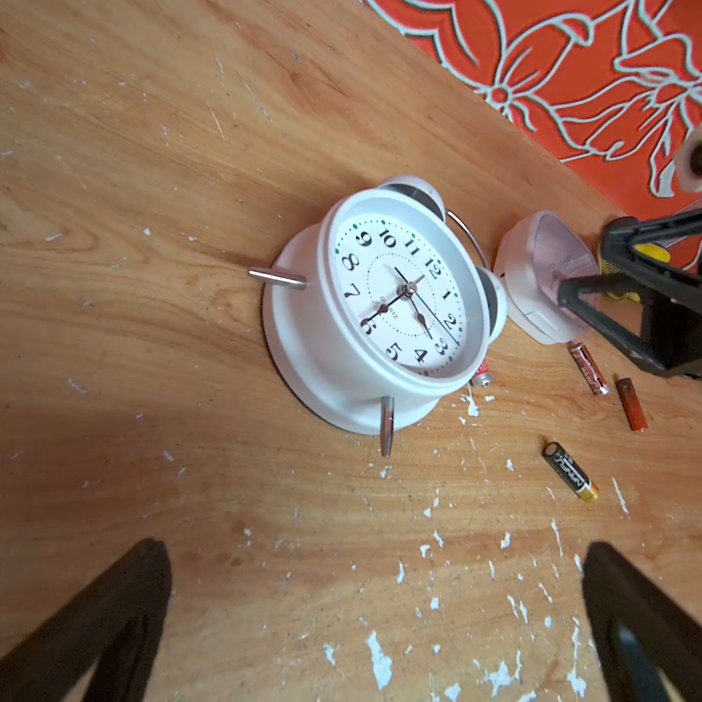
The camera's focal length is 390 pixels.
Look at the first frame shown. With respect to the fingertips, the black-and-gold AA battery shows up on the right side of the frame.
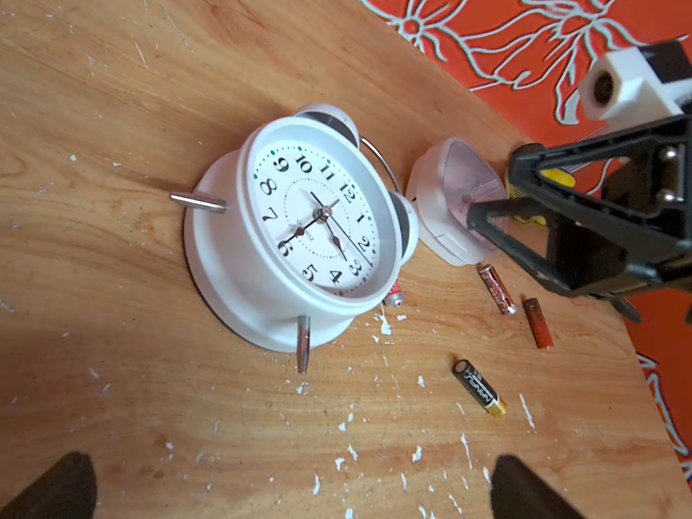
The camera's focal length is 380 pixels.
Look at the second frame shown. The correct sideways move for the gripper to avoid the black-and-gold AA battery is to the left.
